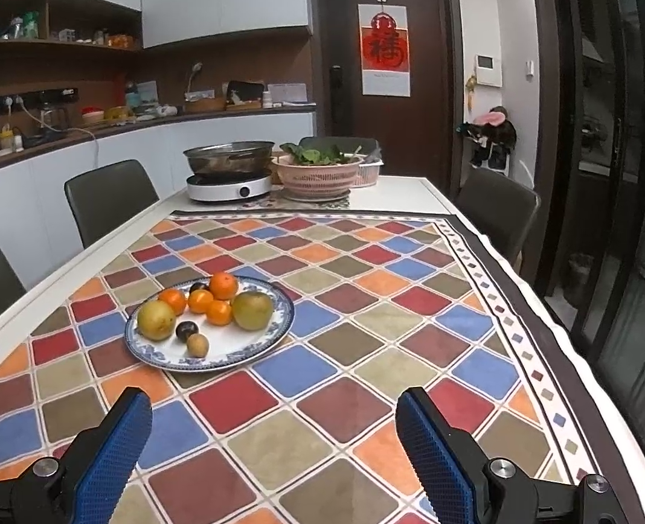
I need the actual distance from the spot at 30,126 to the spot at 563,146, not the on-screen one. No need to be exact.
~2.7 meters.
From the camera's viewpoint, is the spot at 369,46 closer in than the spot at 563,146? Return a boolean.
False
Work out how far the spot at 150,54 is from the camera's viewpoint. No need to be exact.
~2.0 meters.
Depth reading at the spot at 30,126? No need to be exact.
~1.3 meters.
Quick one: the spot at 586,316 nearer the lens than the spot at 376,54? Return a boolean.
True
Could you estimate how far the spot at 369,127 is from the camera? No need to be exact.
~2.4 meters.
